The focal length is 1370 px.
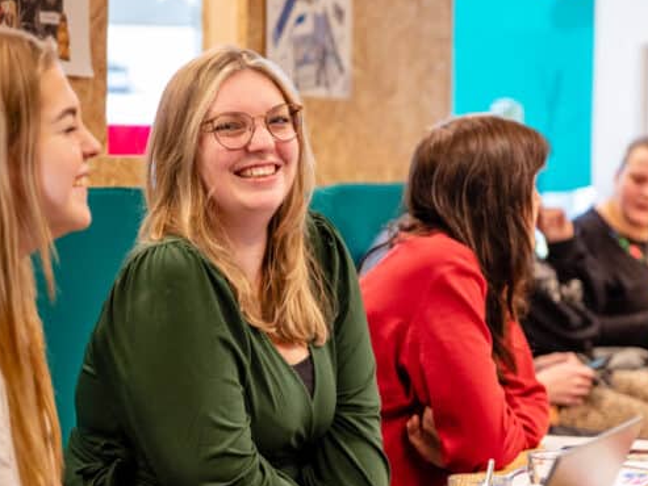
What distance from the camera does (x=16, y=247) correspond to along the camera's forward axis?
154cm

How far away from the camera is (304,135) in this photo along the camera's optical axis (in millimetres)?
2607

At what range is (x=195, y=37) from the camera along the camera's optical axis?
4.05 m

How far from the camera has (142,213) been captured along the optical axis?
3.26 m

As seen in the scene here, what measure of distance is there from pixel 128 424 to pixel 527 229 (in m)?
1.13

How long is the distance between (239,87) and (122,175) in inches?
45.2

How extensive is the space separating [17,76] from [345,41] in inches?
131

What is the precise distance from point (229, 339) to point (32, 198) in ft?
2.35

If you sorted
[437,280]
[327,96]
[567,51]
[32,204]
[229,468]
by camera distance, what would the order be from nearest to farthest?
[32,204]
[229,468]
[437,280]
[327,96]
[567,51]

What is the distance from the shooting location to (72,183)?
64.9 inches

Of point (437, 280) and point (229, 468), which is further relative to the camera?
point (437, 280)

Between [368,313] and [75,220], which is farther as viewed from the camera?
[368,313]

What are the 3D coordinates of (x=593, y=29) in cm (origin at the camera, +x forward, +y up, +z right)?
(700, 109, 137)

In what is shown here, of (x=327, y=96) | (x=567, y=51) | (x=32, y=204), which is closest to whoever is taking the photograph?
(x=32, y=204)

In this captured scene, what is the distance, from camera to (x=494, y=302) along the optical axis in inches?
118

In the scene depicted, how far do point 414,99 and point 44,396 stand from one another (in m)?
3.97

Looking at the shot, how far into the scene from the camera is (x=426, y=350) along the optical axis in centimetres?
277

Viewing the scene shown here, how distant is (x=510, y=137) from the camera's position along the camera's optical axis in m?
3.00

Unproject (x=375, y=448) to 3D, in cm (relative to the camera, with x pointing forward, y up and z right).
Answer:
(251, -38, 9)

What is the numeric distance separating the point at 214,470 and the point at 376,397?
1.57 feet

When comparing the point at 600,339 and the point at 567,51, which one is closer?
the point at 600,339

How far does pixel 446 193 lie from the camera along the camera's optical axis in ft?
9.83

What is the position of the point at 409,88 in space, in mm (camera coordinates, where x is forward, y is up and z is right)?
(5408, 606, 336)
